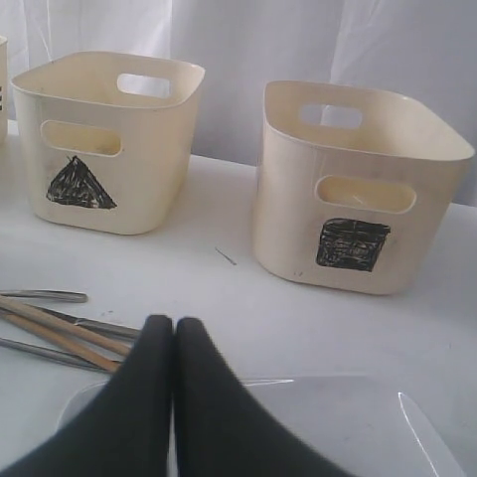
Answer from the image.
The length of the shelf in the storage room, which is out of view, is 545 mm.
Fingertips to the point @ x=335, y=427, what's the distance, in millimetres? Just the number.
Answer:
257
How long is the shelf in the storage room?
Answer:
The shelf in the storage room is 545 mm long.
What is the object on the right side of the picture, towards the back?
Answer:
It is a cream-coloured bin with handle openings and a black patch on its front.
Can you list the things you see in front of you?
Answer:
I see cream bins with black markings, some thin brown and dark sticks, and a clear plastic item on a white surface.
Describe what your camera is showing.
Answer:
The picture shows a white surface with cream-coloured bins standing towards the back, thin stick-like items on the left, and a clear plastic item beneath my dark gripper fingers.
